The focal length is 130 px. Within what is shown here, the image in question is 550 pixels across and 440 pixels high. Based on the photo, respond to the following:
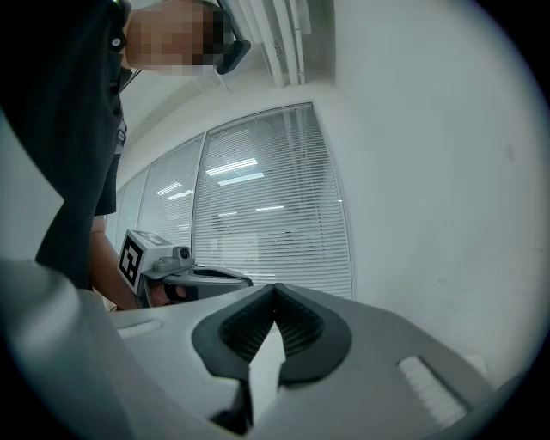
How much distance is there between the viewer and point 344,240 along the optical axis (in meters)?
0.69

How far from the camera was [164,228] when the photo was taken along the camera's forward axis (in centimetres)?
103.2

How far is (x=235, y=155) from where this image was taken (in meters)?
1.01

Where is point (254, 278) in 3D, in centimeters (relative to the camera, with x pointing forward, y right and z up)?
(76.2, -13.0, -37.2)

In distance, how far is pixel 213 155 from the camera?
3.534 feet

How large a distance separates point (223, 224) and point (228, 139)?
2.675 feet

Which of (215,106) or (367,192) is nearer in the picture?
(367,192)

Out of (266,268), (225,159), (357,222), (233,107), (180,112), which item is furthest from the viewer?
(180,112)

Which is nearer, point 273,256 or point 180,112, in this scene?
point 273,256

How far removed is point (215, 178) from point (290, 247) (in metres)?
0.82

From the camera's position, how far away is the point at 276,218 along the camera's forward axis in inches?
31.94

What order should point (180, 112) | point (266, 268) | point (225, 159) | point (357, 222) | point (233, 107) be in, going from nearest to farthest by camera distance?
point (357, 222)
point (266, 268)
point (225, 159)
point (233, 107)
point (180, 112)

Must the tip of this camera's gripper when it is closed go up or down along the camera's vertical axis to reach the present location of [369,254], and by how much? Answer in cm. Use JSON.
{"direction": "down", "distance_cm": 14.9}

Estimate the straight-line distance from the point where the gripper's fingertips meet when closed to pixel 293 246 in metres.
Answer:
0.67

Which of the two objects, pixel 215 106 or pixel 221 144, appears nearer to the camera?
pixel 221 144

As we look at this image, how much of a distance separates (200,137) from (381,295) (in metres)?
2.03

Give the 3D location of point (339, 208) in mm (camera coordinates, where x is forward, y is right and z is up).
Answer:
(731, 377, 58)

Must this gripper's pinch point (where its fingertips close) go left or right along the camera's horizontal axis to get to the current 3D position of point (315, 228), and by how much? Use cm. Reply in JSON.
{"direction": "right", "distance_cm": 24.2}

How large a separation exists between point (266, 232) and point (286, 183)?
0.35 metres

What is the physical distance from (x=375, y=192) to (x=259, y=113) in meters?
1.20

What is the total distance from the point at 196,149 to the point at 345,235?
5.109ft

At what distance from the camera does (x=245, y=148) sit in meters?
1.00

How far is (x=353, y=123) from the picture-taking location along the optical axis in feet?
2.63

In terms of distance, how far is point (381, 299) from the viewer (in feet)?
1.72

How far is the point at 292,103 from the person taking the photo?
98.5 cm

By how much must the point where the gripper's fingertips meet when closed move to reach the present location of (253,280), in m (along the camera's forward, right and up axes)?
(0.653, -0.134, -0.336)

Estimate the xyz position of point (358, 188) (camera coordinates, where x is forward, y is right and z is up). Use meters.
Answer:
(0.705, 0.505, 0.180)
